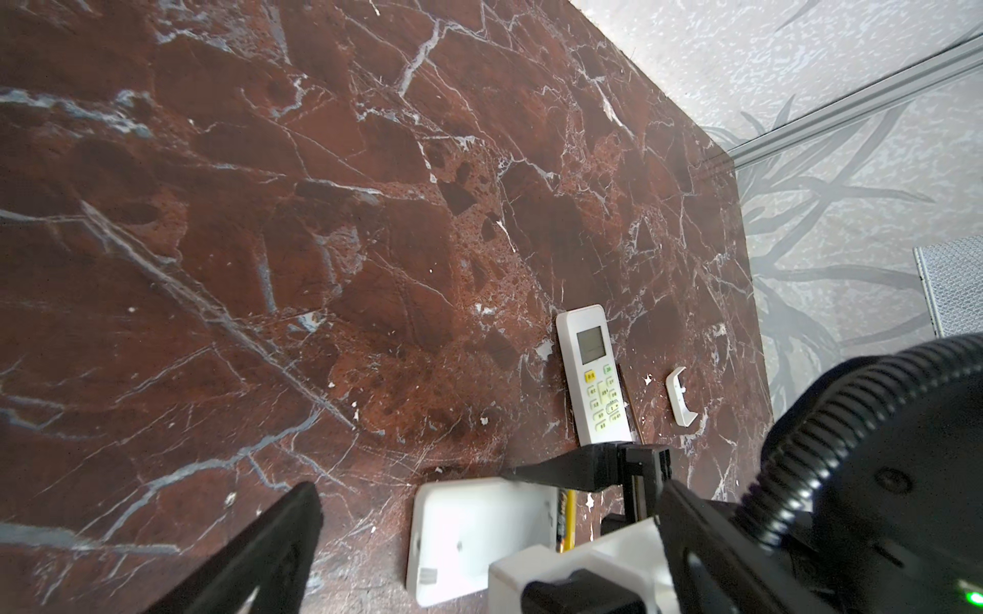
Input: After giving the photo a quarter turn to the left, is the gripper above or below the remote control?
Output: Below.
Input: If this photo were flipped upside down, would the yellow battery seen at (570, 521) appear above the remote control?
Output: Yes.
